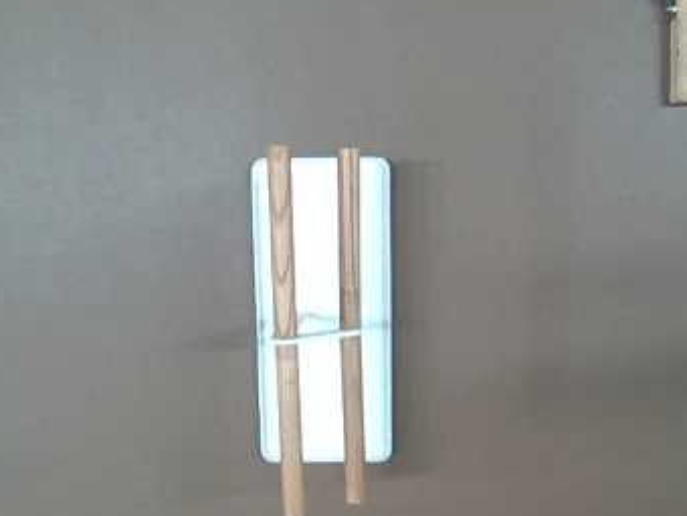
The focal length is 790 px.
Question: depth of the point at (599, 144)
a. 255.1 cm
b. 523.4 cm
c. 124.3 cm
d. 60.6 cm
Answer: d

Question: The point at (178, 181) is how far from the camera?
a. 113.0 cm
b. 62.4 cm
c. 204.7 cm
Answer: b

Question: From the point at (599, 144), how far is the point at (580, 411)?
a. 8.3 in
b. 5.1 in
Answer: a

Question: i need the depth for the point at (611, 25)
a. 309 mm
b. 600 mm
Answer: b

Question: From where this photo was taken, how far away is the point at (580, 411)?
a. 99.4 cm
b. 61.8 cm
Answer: b

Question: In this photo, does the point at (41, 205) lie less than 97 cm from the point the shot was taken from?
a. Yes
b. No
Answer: a

